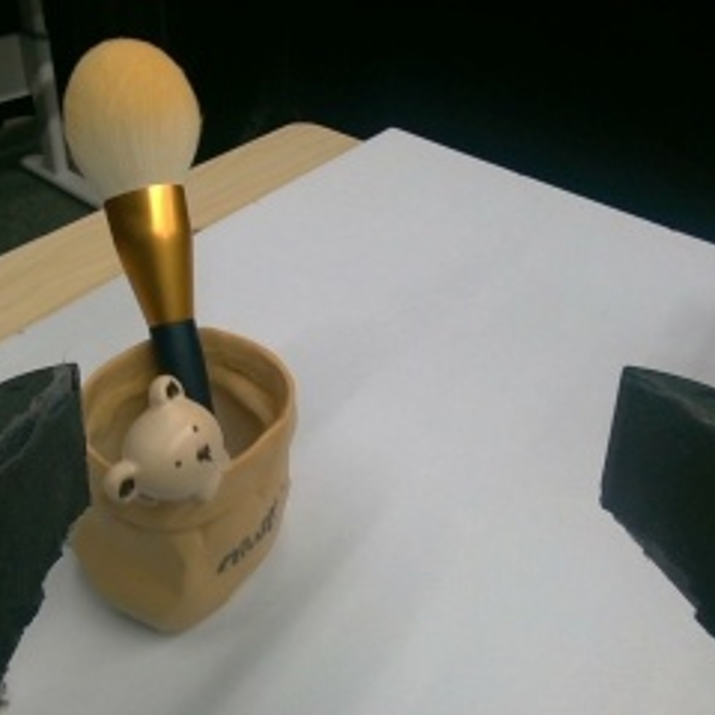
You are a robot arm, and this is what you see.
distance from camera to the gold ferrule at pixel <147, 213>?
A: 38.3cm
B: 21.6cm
B
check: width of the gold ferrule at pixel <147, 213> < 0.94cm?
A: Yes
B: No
B
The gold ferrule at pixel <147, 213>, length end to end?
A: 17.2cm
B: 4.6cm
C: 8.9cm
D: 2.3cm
B
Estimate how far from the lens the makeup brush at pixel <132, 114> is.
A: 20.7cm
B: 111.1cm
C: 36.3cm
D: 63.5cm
A
